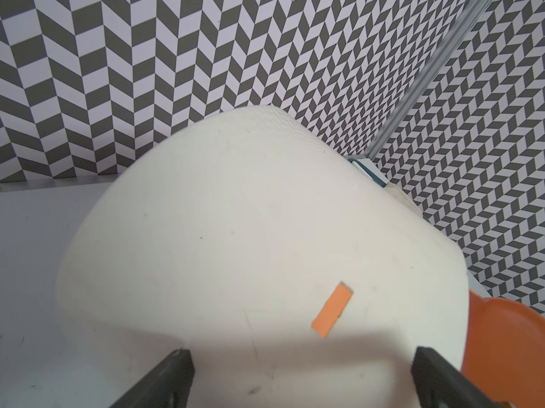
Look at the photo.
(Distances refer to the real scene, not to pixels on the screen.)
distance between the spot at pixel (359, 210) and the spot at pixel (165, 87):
14 inches.
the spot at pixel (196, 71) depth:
15 inches.
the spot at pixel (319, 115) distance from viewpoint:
23 inches.
